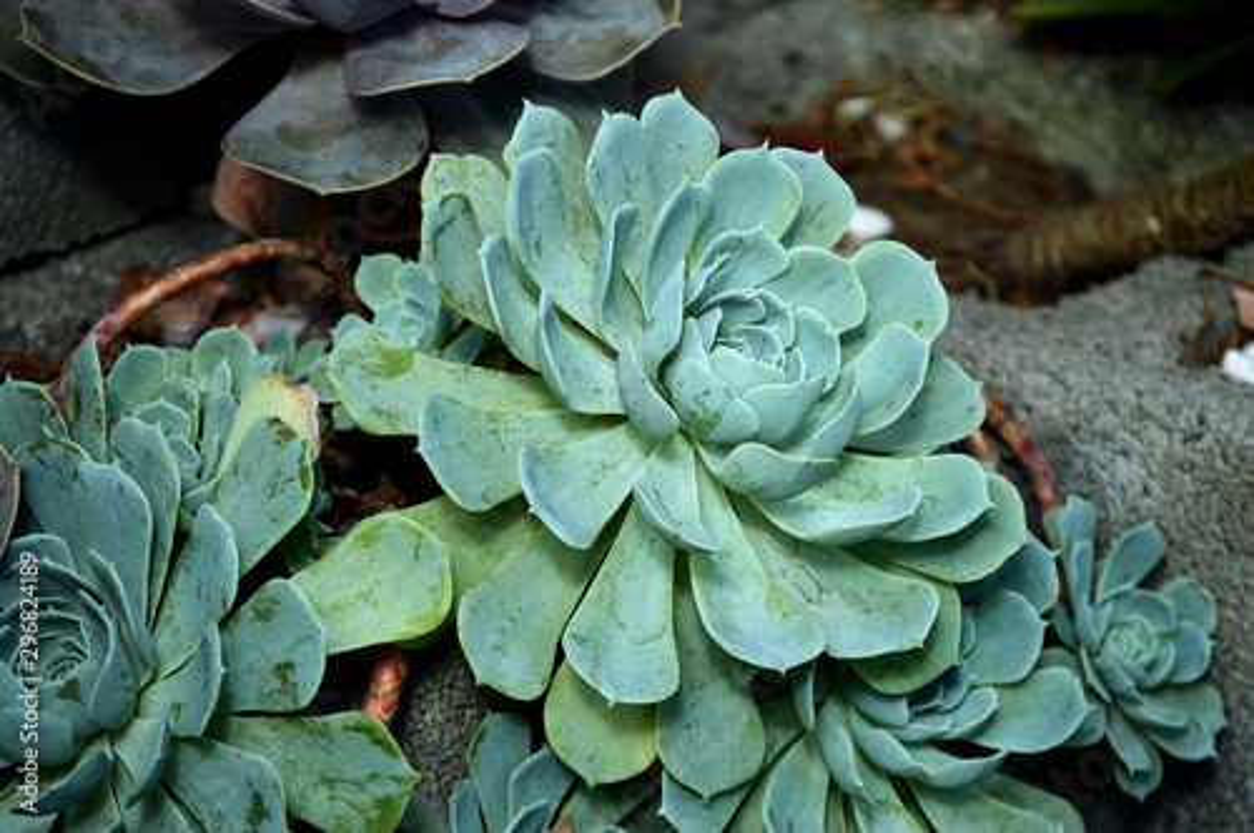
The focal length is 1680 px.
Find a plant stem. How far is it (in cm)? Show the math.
Location: (211, 272)
Endpoints: (61, 370), (337, 254)
Size in the image = √((337 − 61)² + (370 − 254)²) = 299 px
Real size ≈ 7.5 cm
Distance = focal length × real size ÷ size in the image = 1680 × 7.5 ÷ 299 = 42.1 cm
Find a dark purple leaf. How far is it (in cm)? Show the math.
Location: (329, 131)
Endpoints: (234, 126), (425, 139)
Size in the image = √((425 − 234)² + (139 − 126)²) = 191 px
Real size ≈ 4.9 cm
Distance = focal length × real size ÷ size in the image = 1680 × 4.9 ÷ 191 = 43.1 cm
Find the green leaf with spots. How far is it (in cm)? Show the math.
Location: (379, 585)
Endpoints: (314, 610), (447, 558)
Size in the image = √((447 − 314)² + (610 − 558)²) = 143 px
Real size ≈ 3.1 cm
Distance = focal length × real size ÷ size in the image = 1680 × 3.1 ÷ 143 = 36.4 cm
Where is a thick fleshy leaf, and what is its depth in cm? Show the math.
Location: (708, 711)
Endpoints: (683, 578), (721, 791)
Size in the image = √((721 − 683)² + (791 − 578)²) = 216 px
Real size ≈ 4.9 cm
Distance = focal length × real size ÷ size in the image = 1680 × 4.9 ÷ 216 = 38.1 cm
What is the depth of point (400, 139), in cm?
42.9
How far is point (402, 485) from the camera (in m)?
0.431
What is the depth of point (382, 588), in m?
0.368
